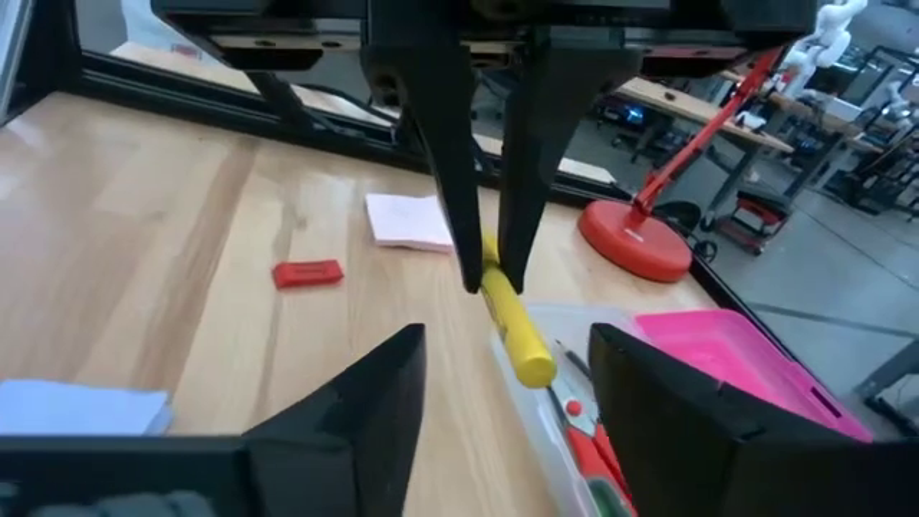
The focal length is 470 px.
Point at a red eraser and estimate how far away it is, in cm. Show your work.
Position in the image: (295, 273)
Opposite edges: (273, 277), (340, 269)
Span in pixels = √((340 − 273)² + (277 − 269)²) = 67 px
Actual span ≈ 4.9 cm
Distance = focal length × actual span ÷ span in pixels = 470 × 4.9 ÷ 67 = 34.4 cm
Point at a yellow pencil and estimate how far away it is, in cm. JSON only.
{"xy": [524, 345], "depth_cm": 10.8}
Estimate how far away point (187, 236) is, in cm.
34.3
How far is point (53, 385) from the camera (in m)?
0.224
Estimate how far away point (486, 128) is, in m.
3.354
